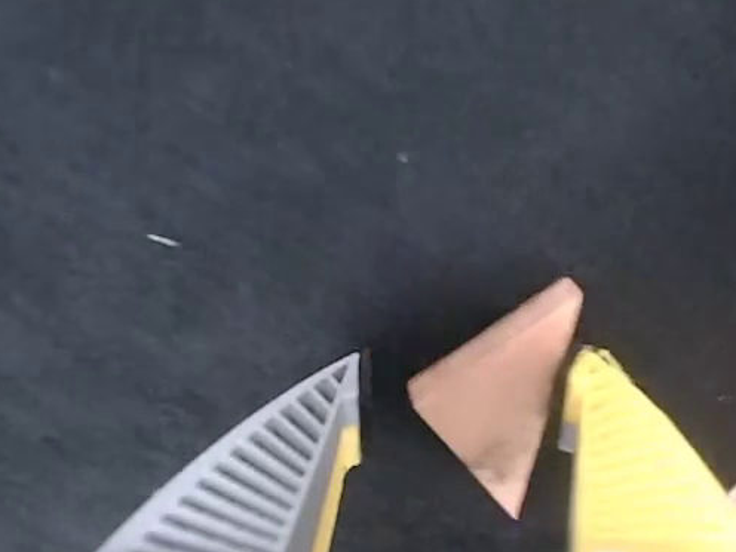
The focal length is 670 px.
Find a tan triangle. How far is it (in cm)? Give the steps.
Pixel: (484, 396)
Edge pixels: (434, 365), (549, 400)
Span in the image = √((549 - 434)² + (400 - 365)²) = 120 px
True span ≈ 2.3 cm
Distance from the camera = focal length · true span / span in the image = 670 · 2.3 / 120 = 12.8 cm
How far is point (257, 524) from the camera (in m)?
0.086
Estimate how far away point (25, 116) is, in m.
0.103
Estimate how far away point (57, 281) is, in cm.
11.2
